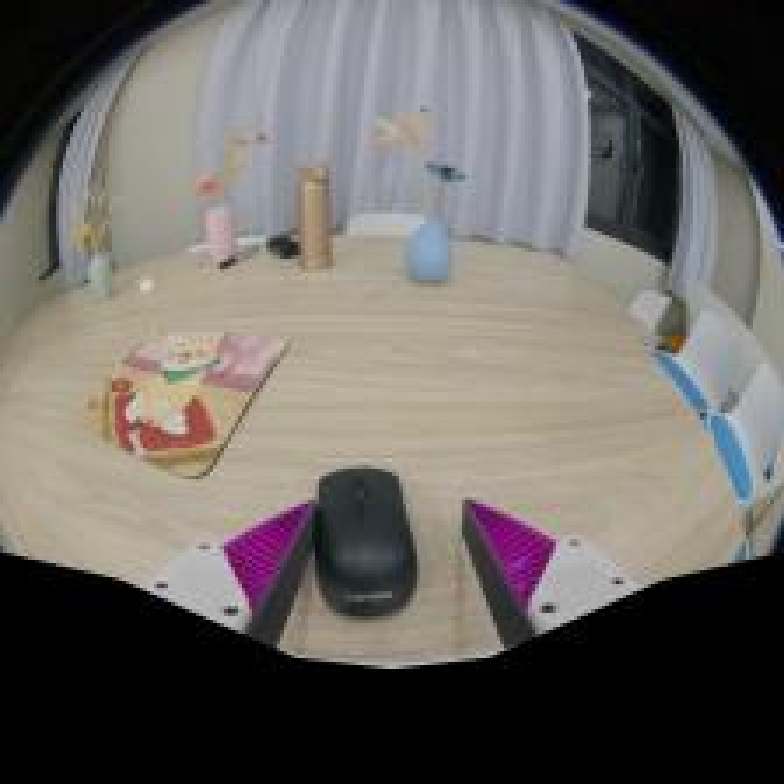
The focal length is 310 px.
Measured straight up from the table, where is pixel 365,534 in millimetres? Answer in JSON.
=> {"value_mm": 55}
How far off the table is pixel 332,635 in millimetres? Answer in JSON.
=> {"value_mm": 0}
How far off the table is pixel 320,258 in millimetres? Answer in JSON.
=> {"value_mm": 25}
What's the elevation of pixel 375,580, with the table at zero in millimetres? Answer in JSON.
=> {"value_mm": 50}
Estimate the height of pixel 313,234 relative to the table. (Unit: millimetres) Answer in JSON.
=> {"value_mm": 75}
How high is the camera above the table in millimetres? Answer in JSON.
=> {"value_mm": 200}
